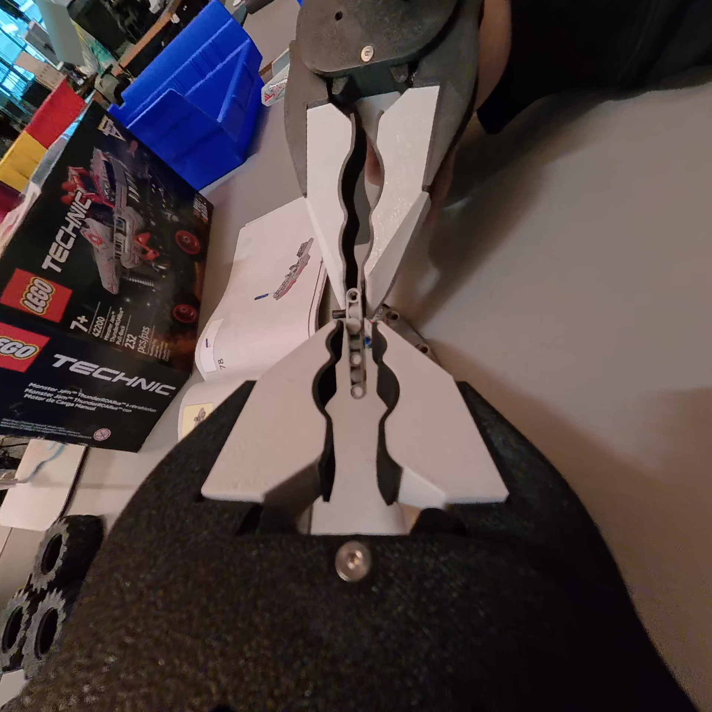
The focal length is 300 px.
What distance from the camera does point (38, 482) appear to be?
35.3cm

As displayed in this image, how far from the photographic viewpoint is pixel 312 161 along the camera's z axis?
0.489ft

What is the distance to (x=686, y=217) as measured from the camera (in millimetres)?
141

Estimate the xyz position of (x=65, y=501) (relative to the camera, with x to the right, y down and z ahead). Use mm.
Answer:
(-301, 151, 310)

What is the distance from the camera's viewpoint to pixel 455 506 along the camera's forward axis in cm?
6.3

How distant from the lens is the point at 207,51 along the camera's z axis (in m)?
0.452

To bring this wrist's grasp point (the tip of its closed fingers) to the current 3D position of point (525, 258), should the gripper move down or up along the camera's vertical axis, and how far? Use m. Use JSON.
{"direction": "up", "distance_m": 0.042}

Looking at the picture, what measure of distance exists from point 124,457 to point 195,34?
0.590m

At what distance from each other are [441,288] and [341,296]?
2.84 inches

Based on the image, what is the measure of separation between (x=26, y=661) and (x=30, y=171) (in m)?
1.965

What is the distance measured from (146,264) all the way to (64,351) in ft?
0.360

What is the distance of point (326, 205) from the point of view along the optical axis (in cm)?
14.9

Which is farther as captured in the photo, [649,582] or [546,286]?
[546,286]

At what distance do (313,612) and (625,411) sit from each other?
0.146m

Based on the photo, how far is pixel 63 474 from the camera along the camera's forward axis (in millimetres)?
332

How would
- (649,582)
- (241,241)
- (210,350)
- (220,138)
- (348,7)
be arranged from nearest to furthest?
(649,582), (348,7), (210,350), (241,241), (220,138)

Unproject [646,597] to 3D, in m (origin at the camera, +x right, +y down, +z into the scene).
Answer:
(0.102, 0.085, 0.105)

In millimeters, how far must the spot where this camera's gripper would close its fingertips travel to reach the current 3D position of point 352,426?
67

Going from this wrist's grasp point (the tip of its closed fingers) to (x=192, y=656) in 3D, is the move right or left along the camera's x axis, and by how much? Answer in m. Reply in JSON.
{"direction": "left", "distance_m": 0.022}

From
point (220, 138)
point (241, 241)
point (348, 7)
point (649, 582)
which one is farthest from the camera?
point (220, 138)

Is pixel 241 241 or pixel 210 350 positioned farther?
pixel 241 241

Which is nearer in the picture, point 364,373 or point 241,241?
point 364,373

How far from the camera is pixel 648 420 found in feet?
0.400

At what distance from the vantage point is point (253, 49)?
43.9 centimetres

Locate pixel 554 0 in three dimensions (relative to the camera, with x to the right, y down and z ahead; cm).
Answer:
(9.7, -17.5, 14.7)

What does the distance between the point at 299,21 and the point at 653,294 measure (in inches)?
8.11

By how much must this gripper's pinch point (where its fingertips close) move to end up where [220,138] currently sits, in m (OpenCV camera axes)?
(-0.173, -0.263, 0.229)
